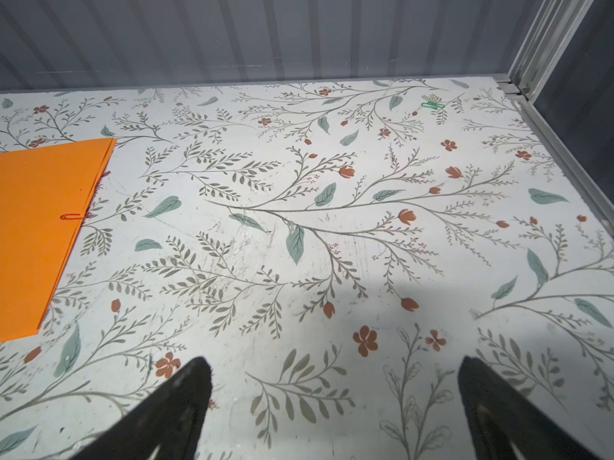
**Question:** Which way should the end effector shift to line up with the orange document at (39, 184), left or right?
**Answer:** left

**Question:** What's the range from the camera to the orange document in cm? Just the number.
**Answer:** 24.3

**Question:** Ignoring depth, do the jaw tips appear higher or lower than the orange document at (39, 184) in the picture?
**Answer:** lower

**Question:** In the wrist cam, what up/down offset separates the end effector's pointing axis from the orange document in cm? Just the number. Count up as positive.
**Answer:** +1.2

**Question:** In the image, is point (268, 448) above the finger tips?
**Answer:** no

